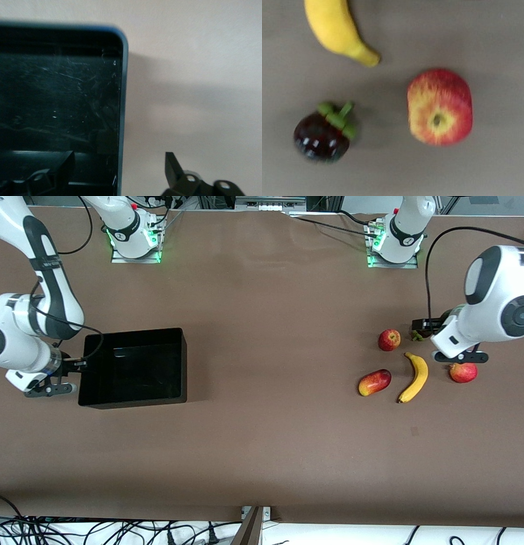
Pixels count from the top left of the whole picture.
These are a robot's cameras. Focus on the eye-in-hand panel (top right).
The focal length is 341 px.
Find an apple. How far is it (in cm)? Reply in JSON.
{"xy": [439, 107], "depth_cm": 31.8}
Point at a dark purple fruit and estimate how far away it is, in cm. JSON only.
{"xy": [322, 135], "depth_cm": 36.1}
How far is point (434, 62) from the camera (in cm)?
36.0
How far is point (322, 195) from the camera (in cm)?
47.1
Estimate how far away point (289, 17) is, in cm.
34.8
